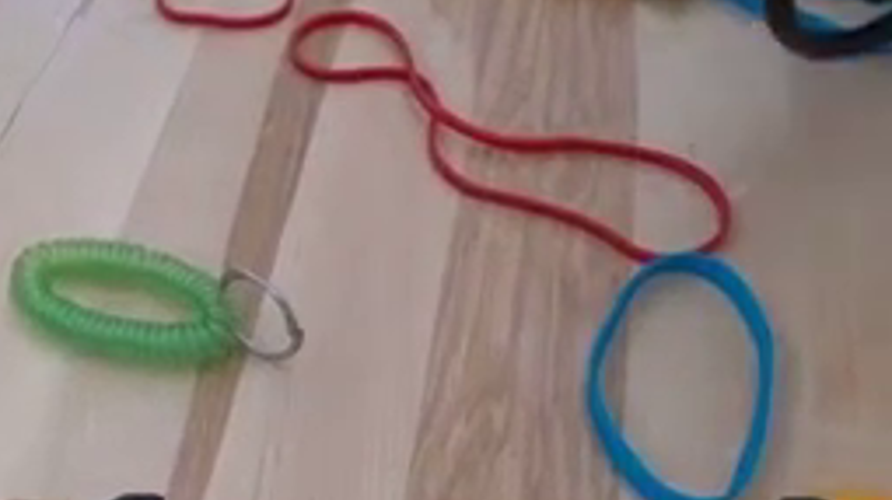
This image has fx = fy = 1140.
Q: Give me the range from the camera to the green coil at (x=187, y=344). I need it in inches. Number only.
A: 10.8
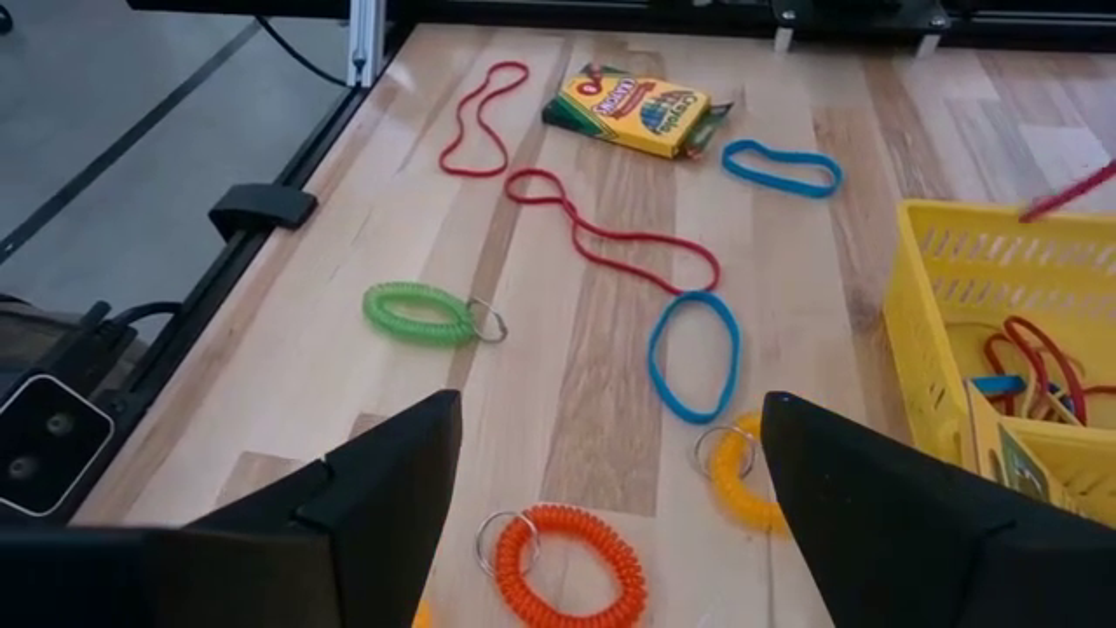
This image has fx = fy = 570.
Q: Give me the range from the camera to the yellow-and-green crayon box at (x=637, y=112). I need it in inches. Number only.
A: 14.7
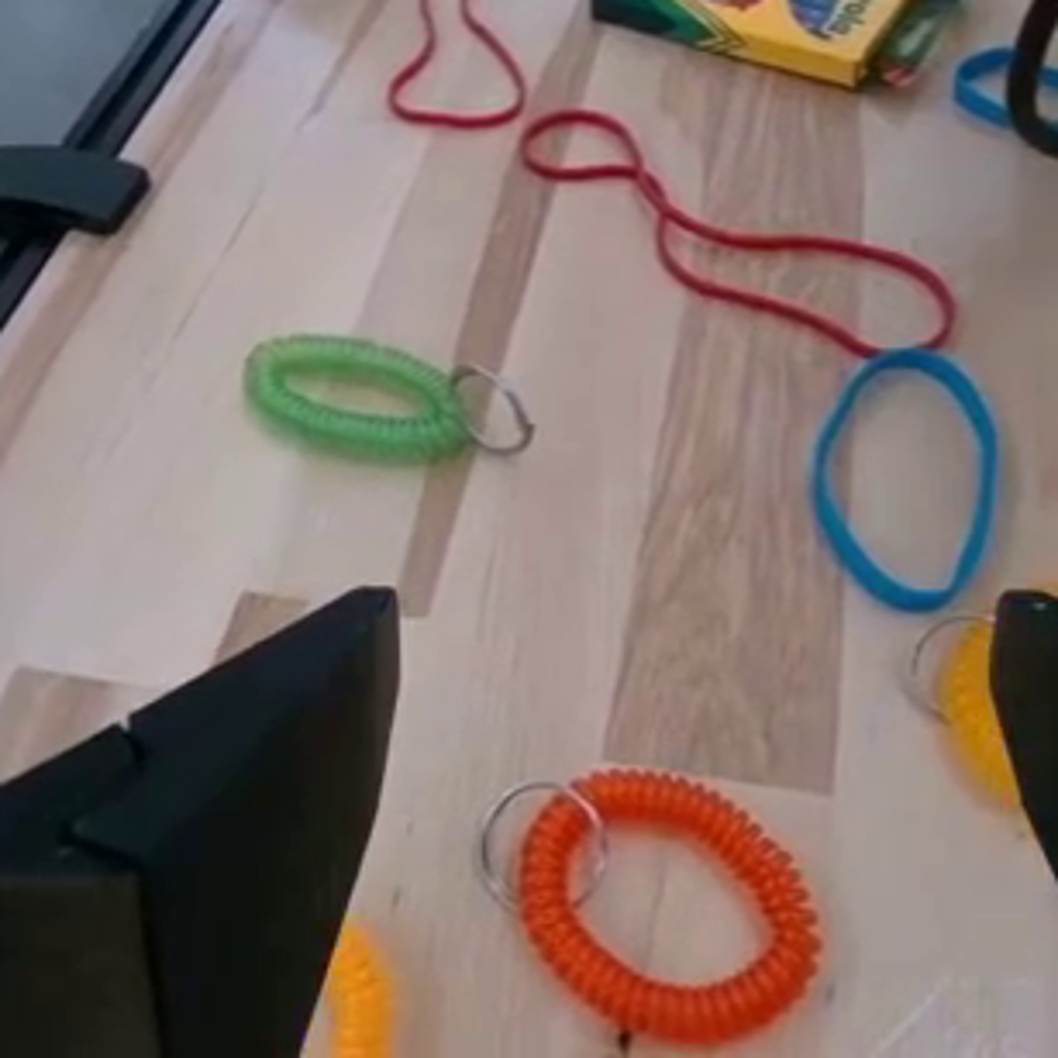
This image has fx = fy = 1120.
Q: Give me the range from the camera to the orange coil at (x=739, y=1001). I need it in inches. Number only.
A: 7.6
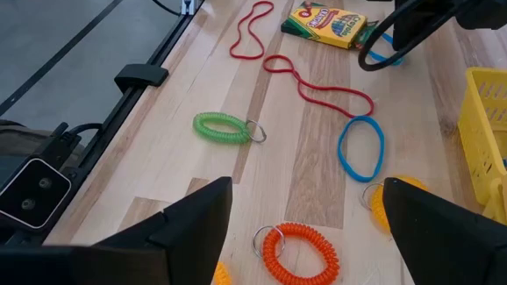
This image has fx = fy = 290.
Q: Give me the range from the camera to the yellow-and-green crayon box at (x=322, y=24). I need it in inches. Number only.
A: 14.6
